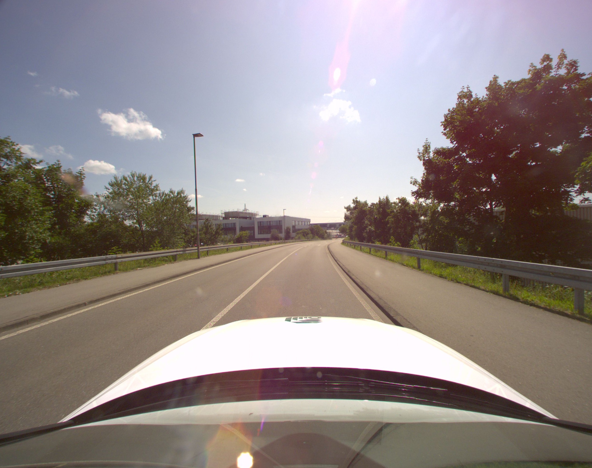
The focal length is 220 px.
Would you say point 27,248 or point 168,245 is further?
point 168,245

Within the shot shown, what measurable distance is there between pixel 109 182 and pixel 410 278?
716 inches

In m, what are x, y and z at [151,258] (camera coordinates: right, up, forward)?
(-7.85, -1.35, 11.75)

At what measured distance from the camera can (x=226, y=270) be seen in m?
10.1

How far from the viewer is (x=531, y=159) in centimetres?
1049

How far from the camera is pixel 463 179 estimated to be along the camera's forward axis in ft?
35.6

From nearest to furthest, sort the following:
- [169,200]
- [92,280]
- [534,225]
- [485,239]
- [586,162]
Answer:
[586,162] < [92,280] < [534,225] < [485,239] < [169,200]

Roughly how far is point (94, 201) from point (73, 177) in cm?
163

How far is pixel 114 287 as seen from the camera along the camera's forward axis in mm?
6445

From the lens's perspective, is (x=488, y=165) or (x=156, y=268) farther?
(x=488, y=165)

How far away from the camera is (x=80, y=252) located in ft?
41.7

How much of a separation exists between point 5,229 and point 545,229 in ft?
68.1

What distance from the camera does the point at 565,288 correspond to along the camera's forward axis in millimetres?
4382

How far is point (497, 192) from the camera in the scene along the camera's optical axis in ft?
32.8

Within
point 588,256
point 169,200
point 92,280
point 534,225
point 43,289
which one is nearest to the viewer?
point 43,289

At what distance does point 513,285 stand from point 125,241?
17851 mm

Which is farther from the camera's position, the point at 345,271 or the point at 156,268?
the point at 156,268

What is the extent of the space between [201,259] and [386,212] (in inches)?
726

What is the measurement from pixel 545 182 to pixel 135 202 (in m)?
20.1

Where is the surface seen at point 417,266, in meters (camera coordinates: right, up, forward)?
(4.74, -1.36, 8.97)

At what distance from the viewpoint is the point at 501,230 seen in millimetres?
10568

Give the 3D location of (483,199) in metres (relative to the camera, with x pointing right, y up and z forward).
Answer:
(9.14, 1.65, 11.07)

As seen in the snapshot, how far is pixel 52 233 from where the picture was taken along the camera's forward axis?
8.09 meters
